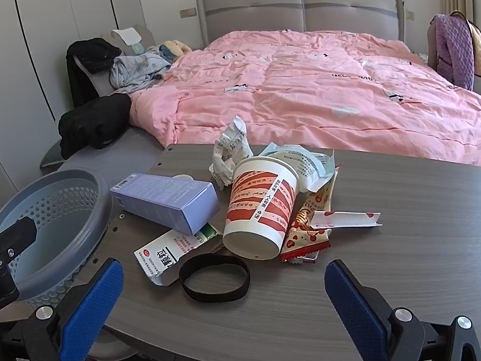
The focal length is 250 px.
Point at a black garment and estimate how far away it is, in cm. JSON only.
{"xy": [100, 122], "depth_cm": 72.7}
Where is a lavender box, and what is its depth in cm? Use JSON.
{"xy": [182, 205], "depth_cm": 21.5}
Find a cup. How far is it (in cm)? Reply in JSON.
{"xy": [264, 188], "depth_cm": 22.1}
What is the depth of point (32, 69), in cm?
110.1
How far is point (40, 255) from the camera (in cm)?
39.8
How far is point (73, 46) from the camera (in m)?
1.214
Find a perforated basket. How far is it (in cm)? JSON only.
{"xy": [68, 203], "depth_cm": 42.5}
